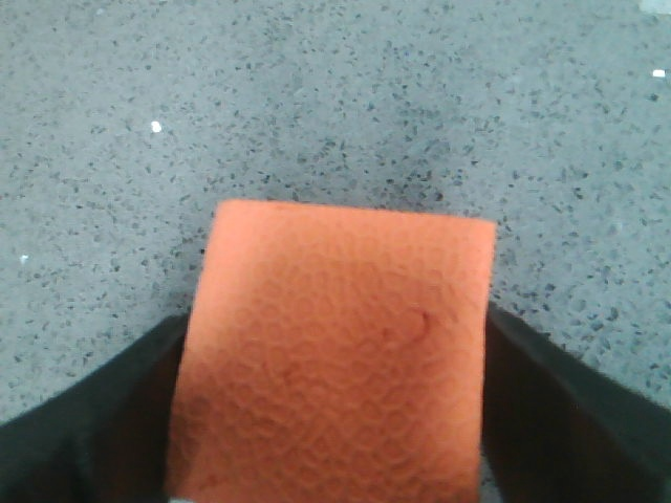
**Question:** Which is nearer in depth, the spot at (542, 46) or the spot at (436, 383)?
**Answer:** The spot at (436, 383).

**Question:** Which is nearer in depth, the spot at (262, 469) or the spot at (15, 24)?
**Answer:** The spot at (262, 469).

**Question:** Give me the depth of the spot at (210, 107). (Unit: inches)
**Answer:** 8 inches.

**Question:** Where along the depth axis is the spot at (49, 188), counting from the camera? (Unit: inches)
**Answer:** 8 inches.

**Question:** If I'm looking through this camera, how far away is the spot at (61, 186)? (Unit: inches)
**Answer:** 8 inches.

